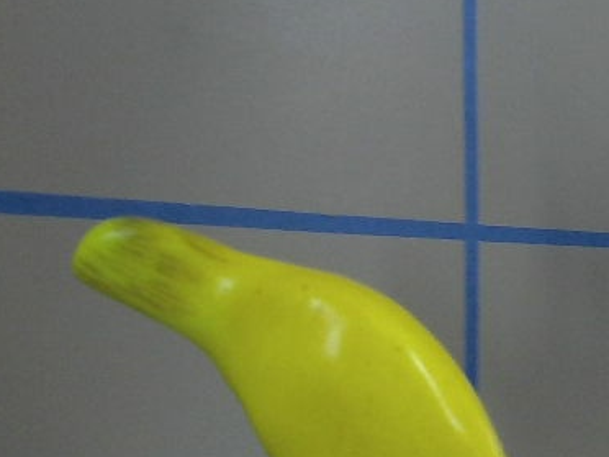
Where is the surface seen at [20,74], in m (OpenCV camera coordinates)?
(-0.126, -0.069, 0.350)

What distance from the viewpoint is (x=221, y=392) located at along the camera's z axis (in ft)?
1.268

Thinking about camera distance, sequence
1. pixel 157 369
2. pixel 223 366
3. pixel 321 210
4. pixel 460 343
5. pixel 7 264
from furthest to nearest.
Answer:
1. pixel 460 343
2. pixel 321 210
3. pixel 157 369
4. pixel 7 264
5. pixel 223 366

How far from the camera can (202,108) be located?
1.258 feet

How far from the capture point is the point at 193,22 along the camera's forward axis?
0.382 meters

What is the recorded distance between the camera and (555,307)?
476 millimetres

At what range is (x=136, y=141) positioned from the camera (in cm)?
37.1

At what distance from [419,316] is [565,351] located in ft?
0.375

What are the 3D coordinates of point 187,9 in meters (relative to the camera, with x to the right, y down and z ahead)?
(-0.058, -0.109, 0.381)

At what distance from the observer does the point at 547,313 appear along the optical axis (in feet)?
1.554

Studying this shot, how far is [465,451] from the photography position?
0.130 metres

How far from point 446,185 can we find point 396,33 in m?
0.093

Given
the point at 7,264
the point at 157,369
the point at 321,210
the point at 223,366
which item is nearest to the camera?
the point at 223,366

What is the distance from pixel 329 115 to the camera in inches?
16.22

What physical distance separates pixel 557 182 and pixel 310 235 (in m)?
0.179

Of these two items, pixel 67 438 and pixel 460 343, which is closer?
pixel 67 438

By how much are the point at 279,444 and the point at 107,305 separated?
0.243 meters

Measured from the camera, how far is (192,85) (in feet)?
1.252

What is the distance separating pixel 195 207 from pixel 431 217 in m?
0.139

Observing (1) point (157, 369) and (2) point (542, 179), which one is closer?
(1) point (157, 369)

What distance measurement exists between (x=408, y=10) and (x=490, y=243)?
14.7 centimetres

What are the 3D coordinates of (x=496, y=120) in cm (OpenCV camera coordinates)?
(11.8, -6.7, 45.9)
